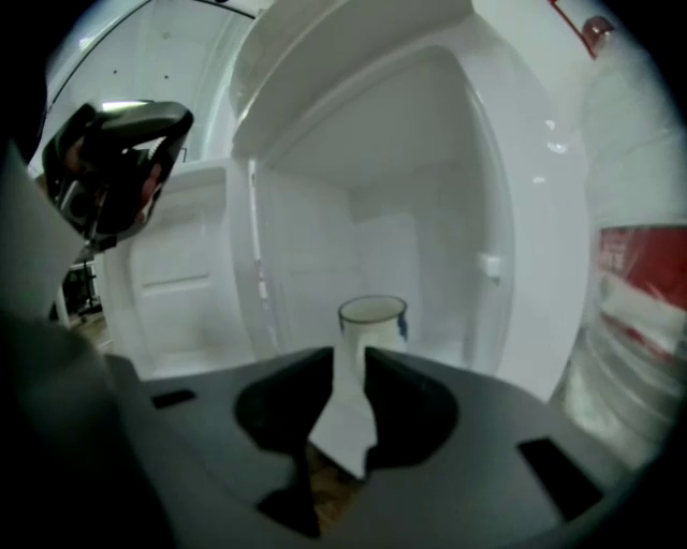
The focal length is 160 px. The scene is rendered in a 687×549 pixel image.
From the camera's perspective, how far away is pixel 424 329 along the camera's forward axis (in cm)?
25.6

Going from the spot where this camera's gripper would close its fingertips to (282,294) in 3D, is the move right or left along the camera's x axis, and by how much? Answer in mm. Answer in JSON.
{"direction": "left", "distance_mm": 85}

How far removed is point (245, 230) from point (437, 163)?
0.294 m

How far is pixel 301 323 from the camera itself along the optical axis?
24.0 cm

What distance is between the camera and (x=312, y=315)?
0.254m

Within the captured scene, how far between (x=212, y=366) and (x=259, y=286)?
7.83 inches

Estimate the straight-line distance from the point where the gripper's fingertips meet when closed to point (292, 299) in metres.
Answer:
0.146

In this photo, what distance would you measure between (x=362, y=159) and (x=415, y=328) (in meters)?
0.286

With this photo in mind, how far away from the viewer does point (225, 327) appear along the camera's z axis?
22.7 cm

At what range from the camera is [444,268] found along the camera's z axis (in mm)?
222

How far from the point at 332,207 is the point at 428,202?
0.161 metres

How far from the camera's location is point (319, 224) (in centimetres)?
26.1

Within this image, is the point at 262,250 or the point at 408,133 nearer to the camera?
the point at 408,133

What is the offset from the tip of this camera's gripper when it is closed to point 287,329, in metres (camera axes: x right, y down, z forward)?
(-0.082, 0.035, 0.121)

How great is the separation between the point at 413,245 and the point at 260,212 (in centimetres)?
23.6

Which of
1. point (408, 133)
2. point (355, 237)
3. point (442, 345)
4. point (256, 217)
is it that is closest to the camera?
point (408, 133)

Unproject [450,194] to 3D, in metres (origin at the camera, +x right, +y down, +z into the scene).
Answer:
(0.148, -0.110, 0.196)

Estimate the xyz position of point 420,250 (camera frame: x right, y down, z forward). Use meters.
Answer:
(0.116, -0.033, 0.241)

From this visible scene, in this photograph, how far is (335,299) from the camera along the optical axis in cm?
28.2

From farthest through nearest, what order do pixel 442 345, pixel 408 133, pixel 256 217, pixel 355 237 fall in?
pixel 355 237
pixel 442 345
pixel 256 217
pixel 408 133

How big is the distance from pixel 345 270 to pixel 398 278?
0.097m

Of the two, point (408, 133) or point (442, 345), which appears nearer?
point (408, 133)

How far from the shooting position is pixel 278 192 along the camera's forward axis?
0.211m

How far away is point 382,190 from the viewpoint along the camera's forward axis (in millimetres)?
257

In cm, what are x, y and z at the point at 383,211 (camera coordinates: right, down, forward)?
(6.4, -10.3, 26.5)

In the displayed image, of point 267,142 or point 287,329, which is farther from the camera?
point 287,329

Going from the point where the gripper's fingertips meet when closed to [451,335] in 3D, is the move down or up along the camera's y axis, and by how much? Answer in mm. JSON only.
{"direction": "down", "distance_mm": 51}
